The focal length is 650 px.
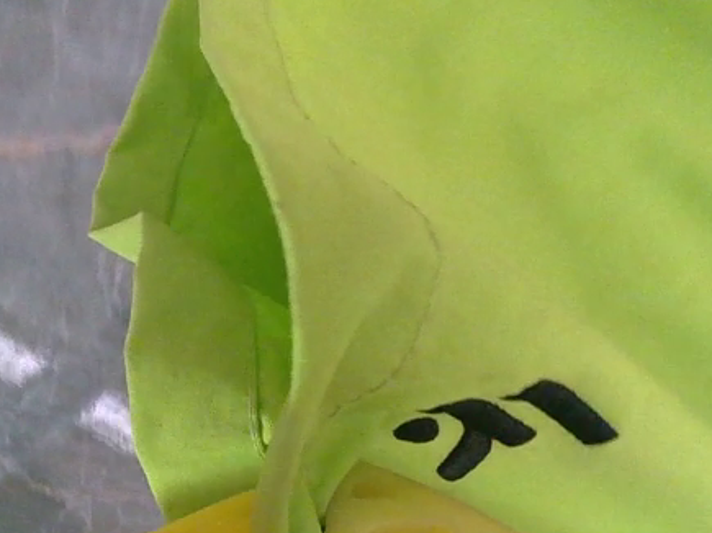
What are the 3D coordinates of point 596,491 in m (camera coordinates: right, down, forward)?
(0.071, 0.067, 0.197)

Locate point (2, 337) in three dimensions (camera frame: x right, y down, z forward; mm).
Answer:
(-107, 22, 186)

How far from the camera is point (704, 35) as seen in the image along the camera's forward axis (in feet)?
0.66

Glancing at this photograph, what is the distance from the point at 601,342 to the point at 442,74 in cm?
9.5

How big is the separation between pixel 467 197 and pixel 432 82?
3.5 centimetres

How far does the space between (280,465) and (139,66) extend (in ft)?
0.49

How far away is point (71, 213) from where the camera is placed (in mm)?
186

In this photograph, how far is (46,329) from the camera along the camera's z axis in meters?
0.19

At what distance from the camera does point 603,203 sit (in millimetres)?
202

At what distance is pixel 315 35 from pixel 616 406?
141 mm

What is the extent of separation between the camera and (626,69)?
0.20m

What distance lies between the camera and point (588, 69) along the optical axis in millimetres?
198

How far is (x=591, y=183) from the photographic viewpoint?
201mm

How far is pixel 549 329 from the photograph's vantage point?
196 mm

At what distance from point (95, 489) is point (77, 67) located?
0.13 m

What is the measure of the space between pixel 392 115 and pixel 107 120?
0.08 metres

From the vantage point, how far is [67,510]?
19.7 cm

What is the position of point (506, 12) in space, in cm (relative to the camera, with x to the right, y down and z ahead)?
(4.4, -7.5, 19.2)
